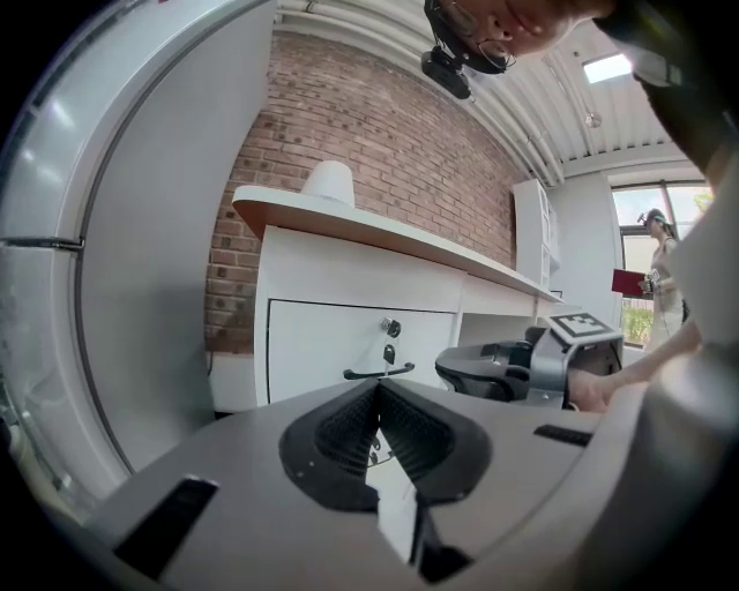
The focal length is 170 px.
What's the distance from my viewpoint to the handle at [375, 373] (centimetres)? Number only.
24.1
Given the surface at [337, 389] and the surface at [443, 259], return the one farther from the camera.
surface at [443, 259]
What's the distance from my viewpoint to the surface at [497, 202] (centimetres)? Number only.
125.4
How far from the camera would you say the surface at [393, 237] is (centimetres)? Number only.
17.3
